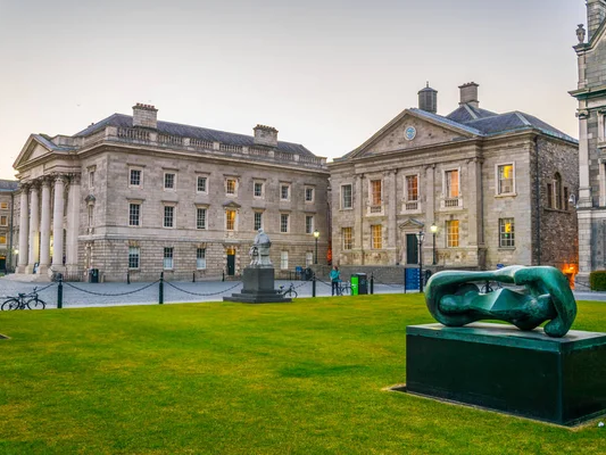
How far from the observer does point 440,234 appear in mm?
46539

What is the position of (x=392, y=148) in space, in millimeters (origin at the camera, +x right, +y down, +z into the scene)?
(7114, -6259, 49607)

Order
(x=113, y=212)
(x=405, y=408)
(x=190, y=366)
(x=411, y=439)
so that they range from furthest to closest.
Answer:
1. (x=113, y=212)
2. (x=190, y=366)
3. (x=405, y=408)
4. (x=411, y=439)

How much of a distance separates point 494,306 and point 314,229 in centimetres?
5260

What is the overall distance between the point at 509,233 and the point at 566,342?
127ft

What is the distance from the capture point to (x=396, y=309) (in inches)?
824

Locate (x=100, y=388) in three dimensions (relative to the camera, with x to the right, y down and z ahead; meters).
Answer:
(-2.72, 2.17, 8.48)

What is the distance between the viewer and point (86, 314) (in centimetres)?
1993

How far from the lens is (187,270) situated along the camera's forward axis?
5090 centimetres

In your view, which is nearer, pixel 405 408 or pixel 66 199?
pixel 405 408

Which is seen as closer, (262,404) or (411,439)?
(411,439)

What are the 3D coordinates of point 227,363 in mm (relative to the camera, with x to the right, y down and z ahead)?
(-1247, 2258, 10445)

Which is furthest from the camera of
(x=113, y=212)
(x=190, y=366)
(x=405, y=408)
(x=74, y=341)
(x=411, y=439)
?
(x=113, y=212)

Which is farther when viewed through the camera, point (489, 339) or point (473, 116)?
point (473, 116)

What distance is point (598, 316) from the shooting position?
1787 cm

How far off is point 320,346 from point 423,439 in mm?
6514

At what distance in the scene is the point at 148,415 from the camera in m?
7.00

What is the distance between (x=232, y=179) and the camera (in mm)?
54107

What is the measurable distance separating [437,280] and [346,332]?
23.4 ft

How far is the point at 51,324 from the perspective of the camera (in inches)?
660

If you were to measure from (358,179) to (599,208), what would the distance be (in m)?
21.3

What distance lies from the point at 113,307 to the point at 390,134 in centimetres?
3212

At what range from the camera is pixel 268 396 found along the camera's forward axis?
7924 mm
